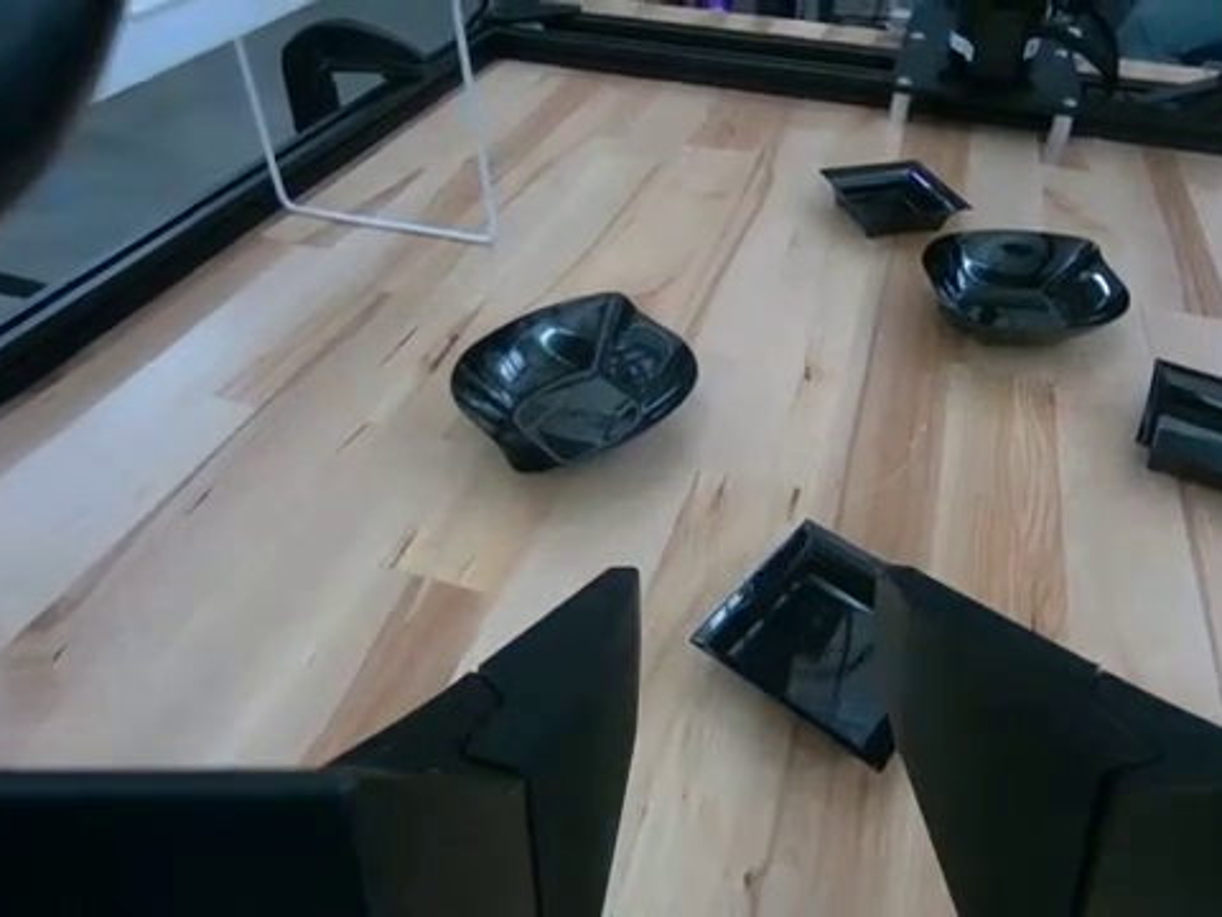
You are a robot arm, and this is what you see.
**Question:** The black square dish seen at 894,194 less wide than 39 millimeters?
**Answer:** no

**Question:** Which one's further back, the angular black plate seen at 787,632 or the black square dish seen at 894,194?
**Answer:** The black square dish is the more distant one.

